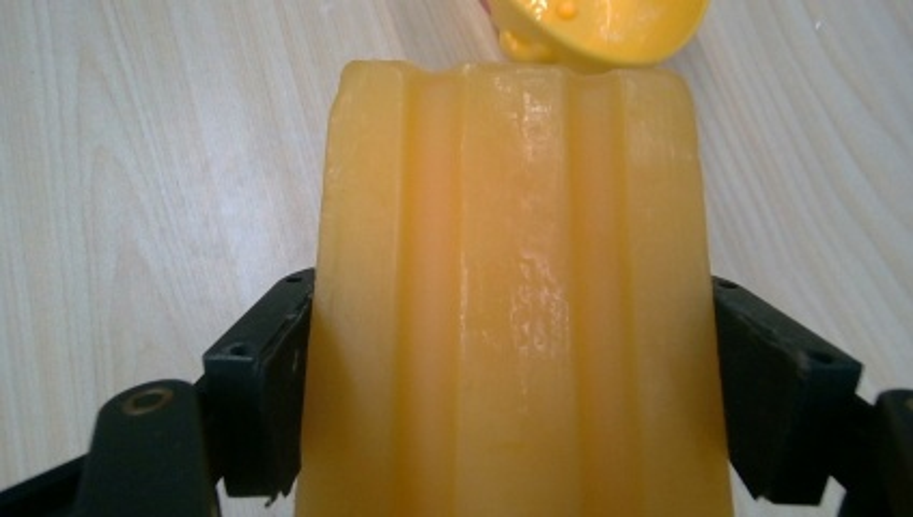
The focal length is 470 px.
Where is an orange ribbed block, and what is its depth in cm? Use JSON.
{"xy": [511, 397], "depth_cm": 7.4}
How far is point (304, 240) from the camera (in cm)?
17.8
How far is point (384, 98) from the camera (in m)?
0.085
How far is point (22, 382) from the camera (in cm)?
16.5
